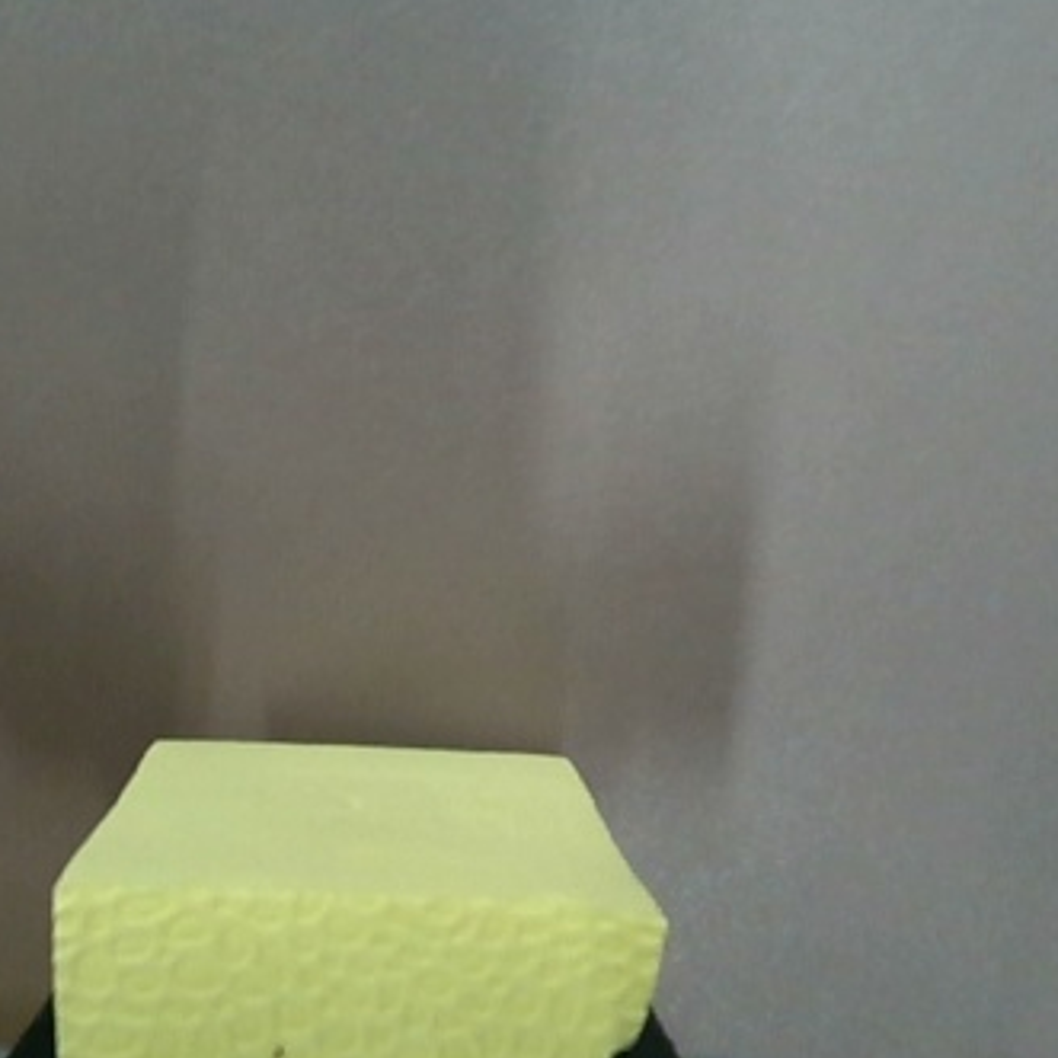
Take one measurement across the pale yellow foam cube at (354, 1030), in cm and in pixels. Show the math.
True size ≈ 5.7 cm
Edge pixels: (59, 1030), (634, 1030)
Size in the image = 634 − 59 = 575 px
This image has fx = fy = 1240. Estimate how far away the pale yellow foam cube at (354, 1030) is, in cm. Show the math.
Distance = focal length × true size ÷ size in the image = 1240 × 5.7 ÷ 575 = 12.3 cm
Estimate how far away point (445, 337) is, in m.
0.177
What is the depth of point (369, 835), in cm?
13.5
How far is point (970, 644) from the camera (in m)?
0.180
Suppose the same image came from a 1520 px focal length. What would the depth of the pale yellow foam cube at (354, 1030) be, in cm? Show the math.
Distance = focal length × true size ÷ size in the image = 1520 × 5.7 ÷ 575 = 15.1 cm
